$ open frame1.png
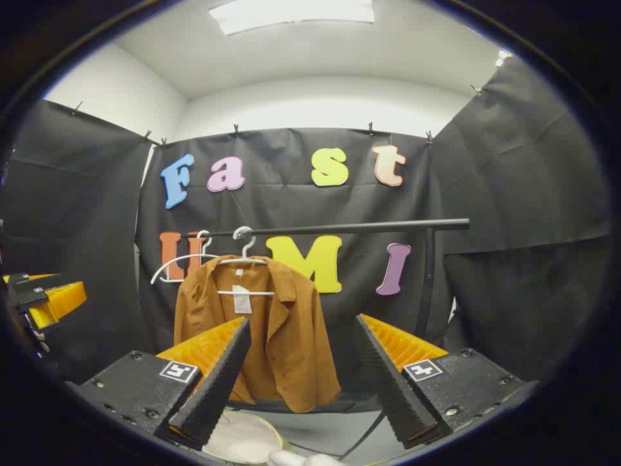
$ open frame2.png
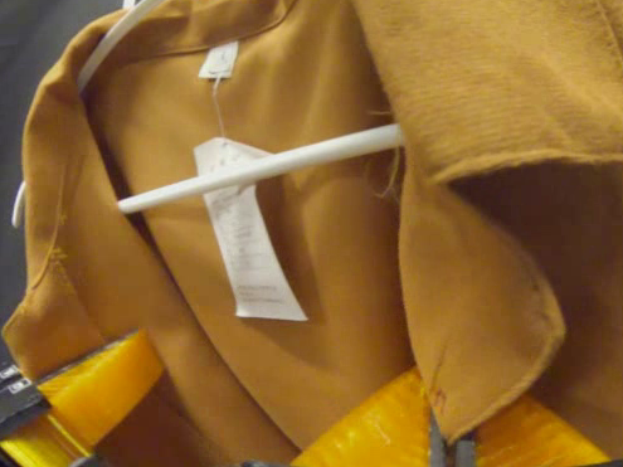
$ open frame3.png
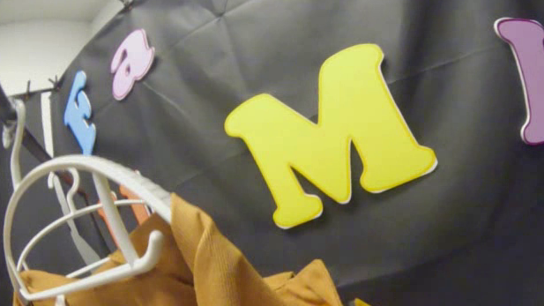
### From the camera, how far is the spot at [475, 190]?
About 413 millimetres.

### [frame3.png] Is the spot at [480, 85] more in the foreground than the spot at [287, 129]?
Yes

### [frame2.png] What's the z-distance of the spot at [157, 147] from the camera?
Depth: 189 millimetres.

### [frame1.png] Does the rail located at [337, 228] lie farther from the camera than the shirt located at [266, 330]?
No

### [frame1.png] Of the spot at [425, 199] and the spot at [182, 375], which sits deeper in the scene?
The spot at [425, 199] sits farther back.

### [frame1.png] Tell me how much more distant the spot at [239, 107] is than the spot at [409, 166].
501 millimetres farther.

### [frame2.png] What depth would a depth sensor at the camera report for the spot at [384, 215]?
Close to 136 millimetres.

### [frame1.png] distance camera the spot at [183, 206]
About 1031 millimetres from the camera.

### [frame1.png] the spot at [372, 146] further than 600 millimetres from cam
Yes

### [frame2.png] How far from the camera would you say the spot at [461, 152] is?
62 millimetres from the camera.

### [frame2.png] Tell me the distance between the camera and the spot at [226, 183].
It's 155 millimetres away.

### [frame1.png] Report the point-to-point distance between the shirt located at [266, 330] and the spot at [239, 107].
I get 2156 millimetres.

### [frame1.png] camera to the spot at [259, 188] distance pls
The depth is 1082 millimetres.

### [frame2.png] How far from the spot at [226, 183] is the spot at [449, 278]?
That's roughly 98 millimetres.

